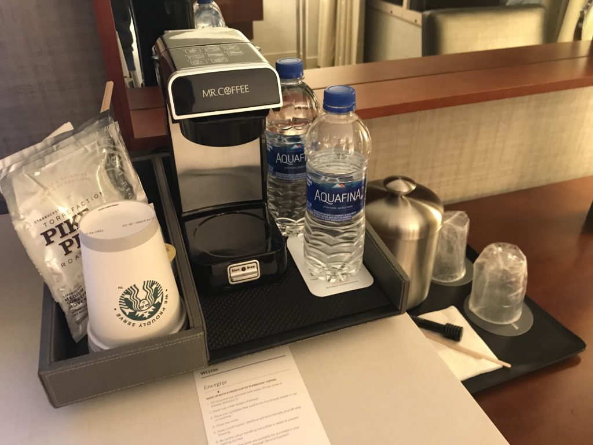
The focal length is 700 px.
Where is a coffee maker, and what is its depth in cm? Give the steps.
Position in the image: (220, 154)
Edge pixels: (204, 29), (238, 286)
Span in pixels = √((238 - 204)² + (286 - 29)²) = 259 px
Real span ≈ 25.7 cm
Distance = focal length · real span / span in pixels = 700 · 25.7 / 259 = 69.5 cm
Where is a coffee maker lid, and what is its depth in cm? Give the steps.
Position in the image: (215, 73)
Edge pixels: (154, 55), (280, 92)
Span in pixels = √((280 - 154)² + (92 - 55)²) = 131 px
Real span ≈ 11.7 cm
Distance = focal length · real span / span in pixels = 700 · 11.7 / 131 = 62.5 cm
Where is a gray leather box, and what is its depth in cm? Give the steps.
Position in the image: (187, 345)
Edge pixels: (41, 356), (400, 267)
Span in pixels = √((400 - 41)² + (356 - 267)²) = 370 px
Real span ≈ 32.8 cm
Distance = focal length · real span / span in pixels = 700 · 32.8 / 370 = 62.1 cm
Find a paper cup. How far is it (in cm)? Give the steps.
Position in the image: (127, 276)
Edge pixels: (116, 203), (138, 340)
Span in pixels = √((138 - 116)² + (340 - 203)²) = 139 px
Real span ≈ 11.9 cm
Distance = focal length · real span / span in pixels = 700 · 11.9 / 139 = 59.9 cm
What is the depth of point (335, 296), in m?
0.717
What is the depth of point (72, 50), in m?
0.787
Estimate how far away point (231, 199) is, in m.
0.771
